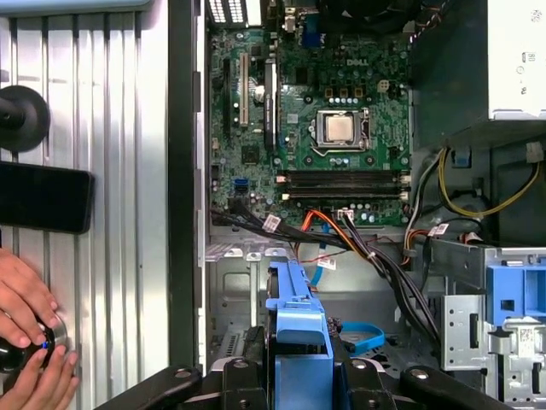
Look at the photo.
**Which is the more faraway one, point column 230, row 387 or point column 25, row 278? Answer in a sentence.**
Point column 25, row 278 is the more distant one.

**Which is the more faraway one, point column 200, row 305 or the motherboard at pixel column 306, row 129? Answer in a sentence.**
The motherboard at pixel column 306, row 129 is the more distant one.

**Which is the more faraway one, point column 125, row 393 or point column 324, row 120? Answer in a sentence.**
Point column 324, row 120 is the more distant one.

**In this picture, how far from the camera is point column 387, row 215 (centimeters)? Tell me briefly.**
Close to 41.5 cm.

